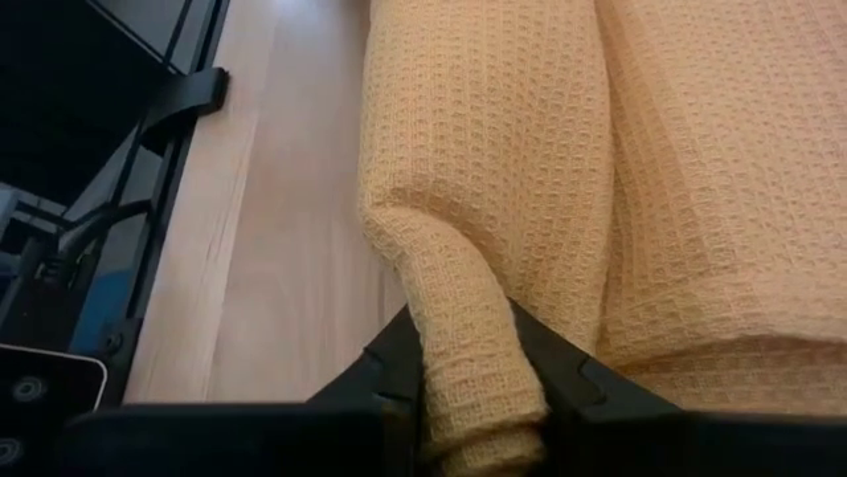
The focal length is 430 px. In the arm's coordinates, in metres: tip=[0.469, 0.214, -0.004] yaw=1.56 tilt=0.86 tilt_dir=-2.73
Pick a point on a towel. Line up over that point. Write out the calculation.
Towel: at (477, 378)
Where the gripper would land: (466, 313)
Gap right in the image ≈ 0.013 m
Gap up in the image ≈ -0.020 m
Image right, in the arm's axes = (cos(yaw), sin(yaw)) = (cos(1.56), sin(1.56)) = (0.011, 1.000)
Image up, in the arm's axes = (-sin(yaw), cos(yaw)) = (-1.000, 0.011)
Move = gap right × image right + gap up × image up = 0.013 × (0.011, 1.000) + (-0.020) × (-1.000, 0.011) = (0.020, 0.013) m
Goal = tip + move = (0.469, 0.214) + (0.020, 0.013) = (0.489, 0.227) m
Length of the move = √(0.020² + 0.013²) = 0.024 m
Already lined up (within 0.02 m)? 0.024 ≥ 0.02, so no
